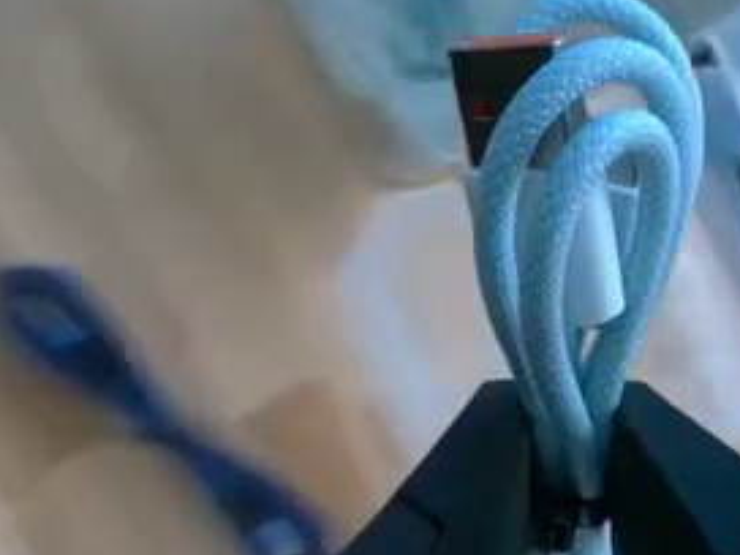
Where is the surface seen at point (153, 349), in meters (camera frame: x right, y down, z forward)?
(-0.083, 0.028, 0.360)

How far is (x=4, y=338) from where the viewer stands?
13.44 inches

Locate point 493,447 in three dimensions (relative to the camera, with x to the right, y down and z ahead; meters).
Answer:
(0.012, 0.016, 0.084)

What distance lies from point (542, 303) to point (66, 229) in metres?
0.305

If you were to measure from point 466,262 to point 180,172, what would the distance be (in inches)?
5.14

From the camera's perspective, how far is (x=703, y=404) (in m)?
0.436

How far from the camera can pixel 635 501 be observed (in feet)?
0.261

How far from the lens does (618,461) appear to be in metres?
0.086

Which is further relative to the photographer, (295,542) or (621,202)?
(295,542)

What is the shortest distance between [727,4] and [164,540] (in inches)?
13.00

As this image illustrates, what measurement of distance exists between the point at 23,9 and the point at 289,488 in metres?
0.216

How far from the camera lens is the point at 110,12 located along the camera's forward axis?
14.57 inches

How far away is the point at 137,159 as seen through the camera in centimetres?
36.7

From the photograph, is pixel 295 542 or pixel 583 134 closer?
pixel 583 134

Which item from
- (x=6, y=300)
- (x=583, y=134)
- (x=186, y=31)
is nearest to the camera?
(x=583, y=134)

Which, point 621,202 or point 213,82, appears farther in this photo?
point 213,82

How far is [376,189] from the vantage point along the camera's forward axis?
0.396m

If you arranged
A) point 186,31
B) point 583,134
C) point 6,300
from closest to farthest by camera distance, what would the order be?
point 583,134, point 6,300, point 186,31

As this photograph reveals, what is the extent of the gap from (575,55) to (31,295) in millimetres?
296

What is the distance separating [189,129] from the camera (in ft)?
1.228

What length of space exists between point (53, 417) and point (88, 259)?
61mm

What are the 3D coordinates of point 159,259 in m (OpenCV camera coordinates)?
(-0.082, -0.007, 0.364)

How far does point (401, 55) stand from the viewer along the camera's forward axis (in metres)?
0.404
